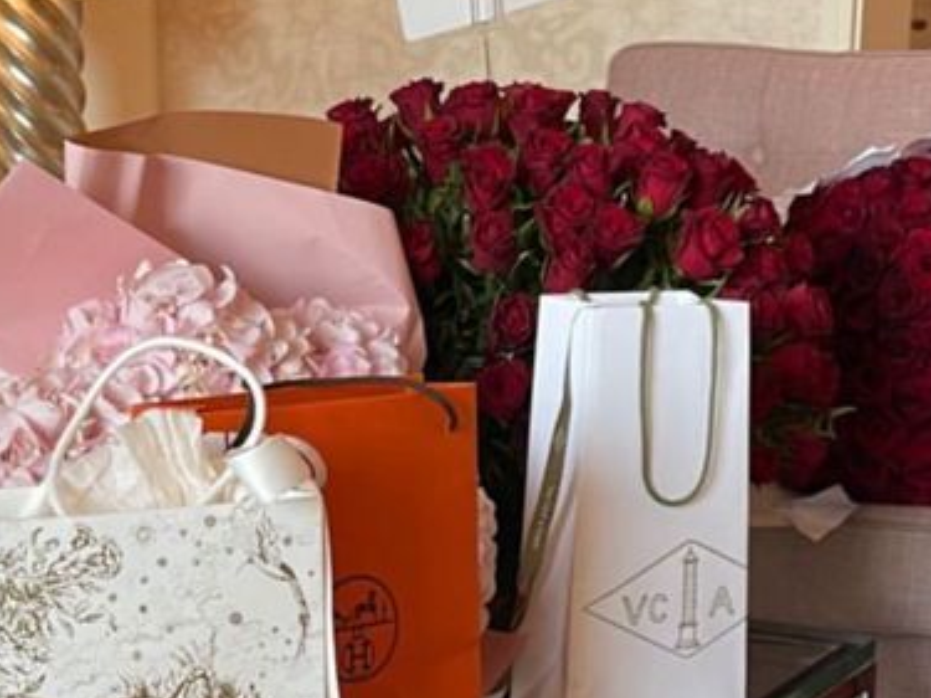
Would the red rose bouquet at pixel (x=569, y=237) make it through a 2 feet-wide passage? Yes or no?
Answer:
Yes.
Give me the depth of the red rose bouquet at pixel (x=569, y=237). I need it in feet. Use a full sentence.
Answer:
The range from the camera to the red rose bouquet at pixel (x=569, y=237) is 7.2 feet.
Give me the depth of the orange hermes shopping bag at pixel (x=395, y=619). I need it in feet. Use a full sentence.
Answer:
The orange hermes shopping bag at pixel (x=395, y=619) lies at roughly 6.4 feet from the camera.
